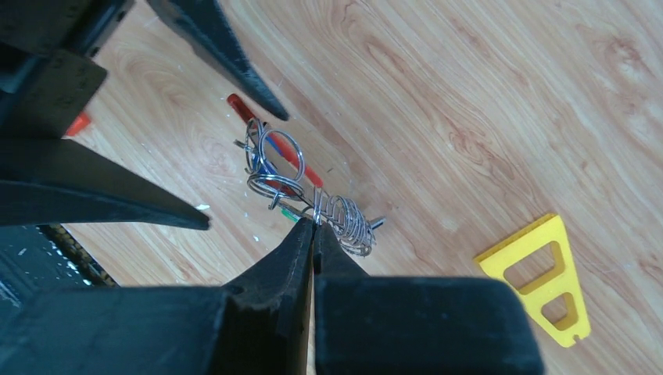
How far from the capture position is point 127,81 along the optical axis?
0.34 metres

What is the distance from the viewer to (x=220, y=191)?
343 millimetres

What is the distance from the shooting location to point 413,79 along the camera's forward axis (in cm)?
34.4

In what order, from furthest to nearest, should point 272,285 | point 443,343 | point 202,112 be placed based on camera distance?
1. point 202,112
2. point 272,285
3. point 443,343

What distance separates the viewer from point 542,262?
352mm

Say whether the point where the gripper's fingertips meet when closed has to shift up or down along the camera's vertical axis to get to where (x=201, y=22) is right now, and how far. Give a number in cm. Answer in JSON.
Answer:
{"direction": "up", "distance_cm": 7.6}

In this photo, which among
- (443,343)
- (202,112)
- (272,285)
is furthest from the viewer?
(202,112)

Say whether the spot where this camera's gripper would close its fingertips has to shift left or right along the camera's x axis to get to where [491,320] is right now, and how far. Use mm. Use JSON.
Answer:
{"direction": "right", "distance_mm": 21}

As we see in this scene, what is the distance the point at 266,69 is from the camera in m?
0.34

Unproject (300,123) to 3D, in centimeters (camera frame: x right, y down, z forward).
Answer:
(-2.8, -6.4, 34.3)

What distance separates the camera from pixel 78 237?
13.42 inches

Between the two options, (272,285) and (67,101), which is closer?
(272,285)

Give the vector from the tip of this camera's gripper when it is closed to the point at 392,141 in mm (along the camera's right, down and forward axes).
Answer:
(72, -63, 196)

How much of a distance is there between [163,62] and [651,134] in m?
0.52

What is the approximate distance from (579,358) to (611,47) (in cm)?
33.3

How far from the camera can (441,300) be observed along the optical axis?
0.107 feet

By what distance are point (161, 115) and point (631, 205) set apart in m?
0.50

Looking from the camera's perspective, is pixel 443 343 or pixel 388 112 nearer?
pixel 443 343

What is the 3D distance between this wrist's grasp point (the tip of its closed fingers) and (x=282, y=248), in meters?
0.04

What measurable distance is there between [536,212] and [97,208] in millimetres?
382

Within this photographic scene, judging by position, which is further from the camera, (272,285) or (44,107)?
(44,107)

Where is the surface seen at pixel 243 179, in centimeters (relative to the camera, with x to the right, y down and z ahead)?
(-8.6, -0.6, 34.3)

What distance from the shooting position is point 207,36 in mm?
122

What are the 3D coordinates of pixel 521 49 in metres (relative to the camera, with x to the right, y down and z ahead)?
(0.202, -0.142, 0.346)

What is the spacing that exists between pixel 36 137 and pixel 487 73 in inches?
14.44

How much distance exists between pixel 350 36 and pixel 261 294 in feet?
1.07

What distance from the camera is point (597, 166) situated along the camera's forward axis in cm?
35.1
